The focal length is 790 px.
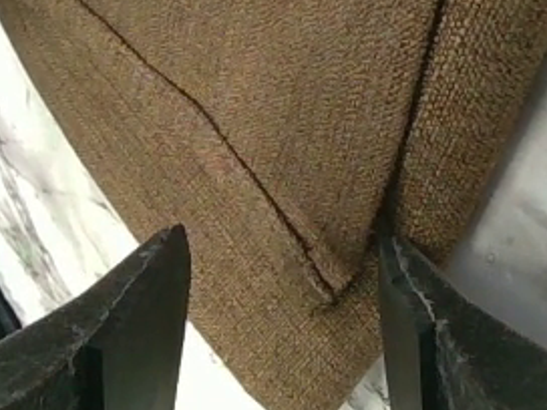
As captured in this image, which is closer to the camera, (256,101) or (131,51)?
(256,101)

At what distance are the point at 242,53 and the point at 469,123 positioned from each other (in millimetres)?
58

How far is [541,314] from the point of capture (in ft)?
0.428

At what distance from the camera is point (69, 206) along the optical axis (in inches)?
11.57

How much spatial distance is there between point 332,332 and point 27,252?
0.729 ft

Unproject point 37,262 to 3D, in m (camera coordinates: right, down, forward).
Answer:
(-0.102, 0.024, 0.347)

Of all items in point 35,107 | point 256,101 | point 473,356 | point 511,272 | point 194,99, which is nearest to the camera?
point 473,356

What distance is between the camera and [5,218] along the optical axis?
0.367 m

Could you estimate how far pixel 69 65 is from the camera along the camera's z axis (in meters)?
0.220

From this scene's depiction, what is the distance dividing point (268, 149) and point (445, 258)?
44mm

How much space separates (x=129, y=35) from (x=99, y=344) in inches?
4.60

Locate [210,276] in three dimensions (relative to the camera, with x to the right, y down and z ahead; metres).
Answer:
(-0.015, 0.017, 0.193)

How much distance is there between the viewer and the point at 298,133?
0.501ft

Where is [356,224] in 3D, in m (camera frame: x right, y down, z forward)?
(0.015, 0.003, 0.146)

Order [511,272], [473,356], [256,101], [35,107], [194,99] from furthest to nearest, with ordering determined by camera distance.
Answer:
[35,107], [194,99], [256,101], [511,272], [473,356]

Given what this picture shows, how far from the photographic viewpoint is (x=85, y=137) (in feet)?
0.740

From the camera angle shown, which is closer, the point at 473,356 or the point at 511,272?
the point at 473,356

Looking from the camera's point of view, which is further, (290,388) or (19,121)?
(19,121)

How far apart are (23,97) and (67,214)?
0.047 meters

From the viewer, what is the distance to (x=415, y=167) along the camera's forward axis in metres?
0.133

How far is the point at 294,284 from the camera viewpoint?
0.169 metres

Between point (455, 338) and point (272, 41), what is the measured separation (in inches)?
3.13

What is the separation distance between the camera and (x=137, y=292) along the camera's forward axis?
0.371 feet
